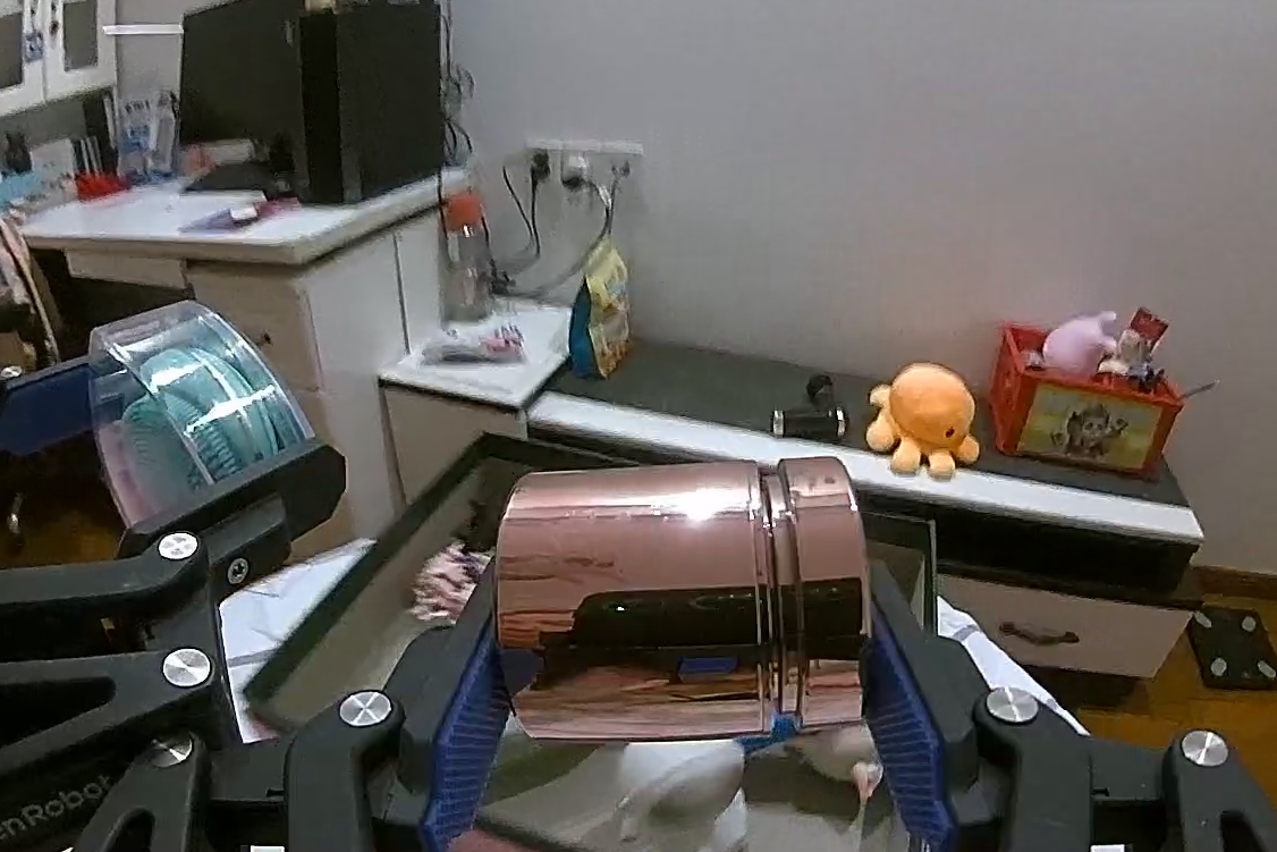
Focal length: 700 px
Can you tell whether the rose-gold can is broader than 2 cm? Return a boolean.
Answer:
True
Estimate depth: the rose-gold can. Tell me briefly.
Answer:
The depth of the rose-gold can is 9.1 cm.
